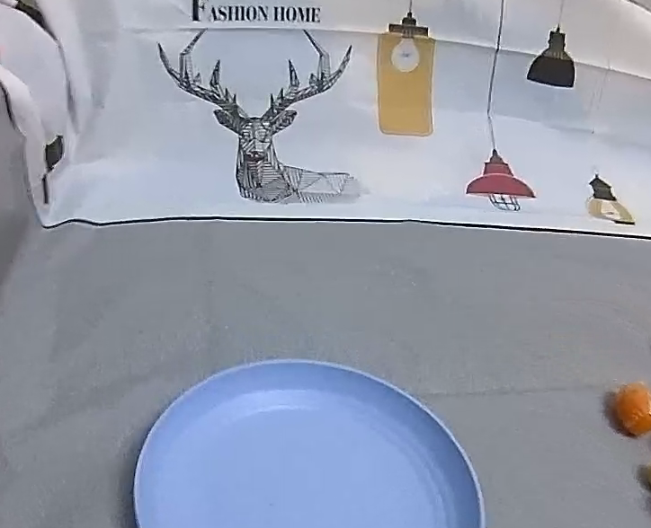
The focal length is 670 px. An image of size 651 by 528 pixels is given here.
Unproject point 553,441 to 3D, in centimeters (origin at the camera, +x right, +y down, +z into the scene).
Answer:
(16.4, 12.0, 44.5)

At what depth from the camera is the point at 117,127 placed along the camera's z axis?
2.074ft

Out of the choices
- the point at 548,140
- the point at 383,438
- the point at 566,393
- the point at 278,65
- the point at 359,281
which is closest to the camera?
the point at 383,438

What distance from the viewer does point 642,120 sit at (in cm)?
74.2

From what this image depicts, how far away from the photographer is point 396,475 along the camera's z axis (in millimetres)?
391

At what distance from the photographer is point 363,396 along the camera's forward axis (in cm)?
42.8

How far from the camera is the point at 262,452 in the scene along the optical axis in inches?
15.40

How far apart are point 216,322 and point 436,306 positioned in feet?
0.589

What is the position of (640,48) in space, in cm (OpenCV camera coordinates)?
(36.5, -26.7, 69.7)

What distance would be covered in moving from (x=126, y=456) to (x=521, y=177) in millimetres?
524

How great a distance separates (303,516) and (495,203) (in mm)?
434

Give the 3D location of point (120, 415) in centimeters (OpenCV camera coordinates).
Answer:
(-13.0, 9.4, 40.3)

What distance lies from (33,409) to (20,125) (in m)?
0.234

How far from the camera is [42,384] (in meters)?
0.412

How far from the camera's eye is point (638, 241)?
2.254 feet

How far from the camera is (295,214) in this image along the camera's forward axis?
0.617 m

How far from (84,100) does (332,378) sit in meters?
0.382

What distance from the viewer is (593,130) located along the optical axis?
741mm

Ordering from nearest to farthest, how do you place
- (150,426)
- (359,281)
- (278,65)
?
(150,426) → (359,281) → (278,65)

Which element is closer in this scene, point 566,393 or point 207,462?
point 207,462

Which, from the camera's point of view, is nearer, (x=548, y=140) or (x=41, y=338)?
(x=41, y=338)

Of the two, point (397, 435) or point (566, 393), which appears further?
point (566, 393)

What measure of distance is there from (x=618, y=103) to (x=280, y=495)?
0.614 m
